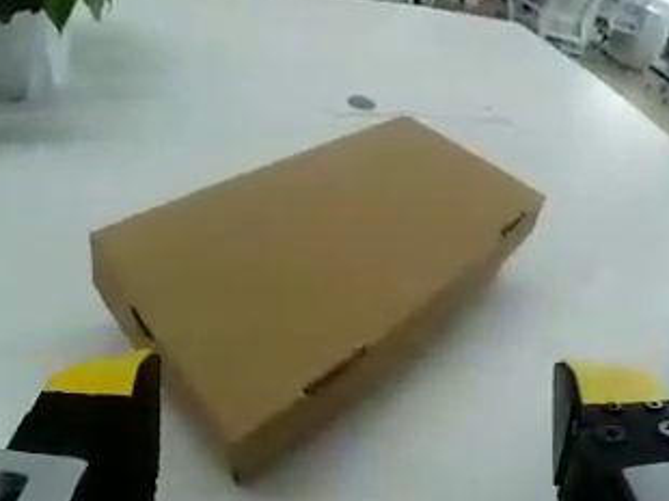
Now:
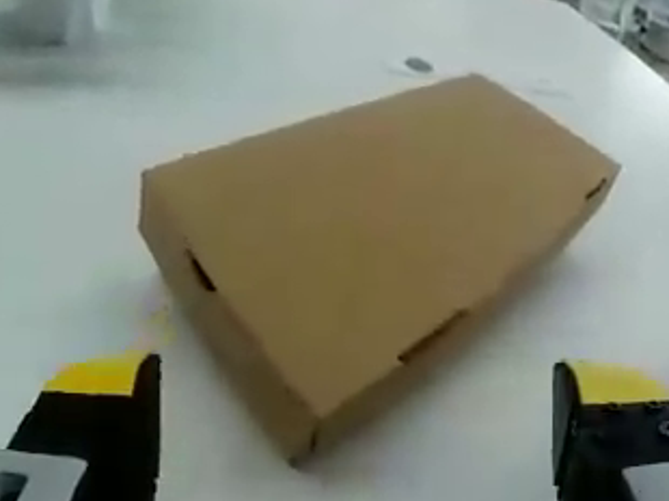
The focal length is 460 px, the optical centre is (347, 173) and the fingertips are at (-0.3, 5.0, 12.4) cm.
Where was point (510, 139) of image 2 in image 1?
[431, 180]
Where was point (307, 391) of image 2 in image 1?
[225, 420]
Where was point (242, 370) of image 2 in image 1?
[184, 397]
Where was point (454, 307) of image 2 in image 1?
[358, 345]
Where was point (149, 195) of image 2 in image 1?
[98, 254]
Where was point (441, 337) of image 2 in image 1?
[344, 374]
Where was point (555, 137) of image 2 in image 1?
[479, 174]
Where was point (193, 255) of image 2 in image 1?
[135, 309]
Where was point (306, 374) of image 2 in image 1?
[226, 404]
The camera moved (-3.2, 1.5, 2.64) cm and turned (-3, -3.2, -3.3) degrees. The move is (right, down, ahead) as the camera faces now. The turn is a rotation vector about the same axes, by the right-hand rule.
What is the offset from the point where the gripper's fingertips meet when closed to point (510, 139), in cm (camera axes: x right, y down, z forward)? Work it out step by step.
Match in image 1: (431, 180)
Lens distortion: too large to triangulate
Estimated depth ≈ 30.8 cm
Right of the camera ≈ 11.4 cm
Down from the camera ≈ -2.4 cm
From the fingertips = (right, down, depth) - fingertips = (11.4, -2.4, 30.8) - (-0.3, 5.0, 12.4) = (11.7, -7.4, 18.4) cm
Between the fingers? no
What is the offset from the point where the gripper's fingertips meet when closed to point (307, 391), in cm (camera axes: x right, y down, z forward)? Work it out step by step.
Match in image 1: (225, 420)
Lens distortion: too large to triangulate
Estimated depth ≈ 14.9 cm
Right of the camera ≈ -1.4 cm
Down from the camera ≈ 7.7 cm
From the fingertips = (right, down, depth) - fingertips = (-1.4, 7.7, 14.9) - (-0.3, 5.0, 12.4) = (-1.1, 2.7, 2.5) cm
Between the fingers? no
